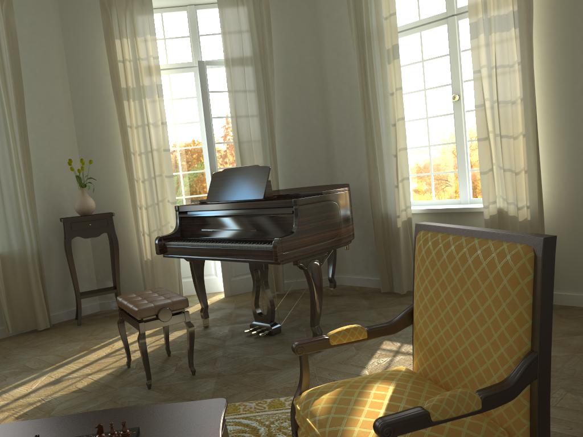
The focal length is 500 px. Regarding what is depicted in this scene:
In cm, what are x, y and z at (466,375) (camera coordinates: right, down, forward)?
(57, 51, 166)

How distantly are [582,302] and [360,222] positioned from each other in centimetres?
226

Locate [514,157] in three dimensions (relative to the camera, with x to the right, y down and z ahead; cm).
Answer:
(185, -50, 419)

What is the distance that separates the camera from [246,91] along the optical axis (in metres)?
5.47

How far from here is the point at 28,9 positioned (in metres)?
5.29

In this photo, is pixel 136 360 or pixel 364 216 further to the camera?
pixel 364 216

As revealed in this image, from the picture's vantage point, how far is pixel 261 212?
3.80 m

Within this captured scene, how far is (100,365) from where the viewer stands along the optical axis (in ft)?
13.0

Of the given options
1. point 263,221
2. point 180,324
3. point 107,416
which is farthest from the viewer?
point 180,324

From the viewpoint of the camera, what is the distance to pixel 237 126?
5.45 m

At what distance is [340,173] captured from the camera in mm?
5697

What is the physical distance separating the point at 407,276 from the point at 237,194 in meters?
2.02

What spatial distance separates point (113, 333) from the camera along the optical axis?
15.8 feet

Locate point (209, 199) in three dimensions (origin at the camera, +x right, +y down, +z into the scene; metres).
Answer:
(-0.71, -0.16, 4.33)

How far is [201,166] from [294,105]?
133 cm

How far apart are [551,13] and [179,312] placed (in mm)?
3731

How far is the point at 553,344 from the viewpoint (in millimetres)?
3444

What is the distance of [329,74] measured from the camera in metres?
5.62

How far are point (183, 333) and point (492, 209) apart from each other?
9.74ft

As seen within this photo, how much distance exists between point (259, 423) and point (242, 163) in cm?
324

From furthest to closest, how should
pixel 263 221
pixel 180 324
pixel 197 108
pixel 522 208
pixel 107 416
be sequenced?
pixel 197 108 > pixel 180 324 > pixel 522 208 > pixel 263 221 > pixel 107 416

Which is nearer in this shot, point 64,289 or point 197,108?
point 64,289

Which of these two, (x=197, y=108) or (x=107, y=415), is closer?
(x=107, y=415)
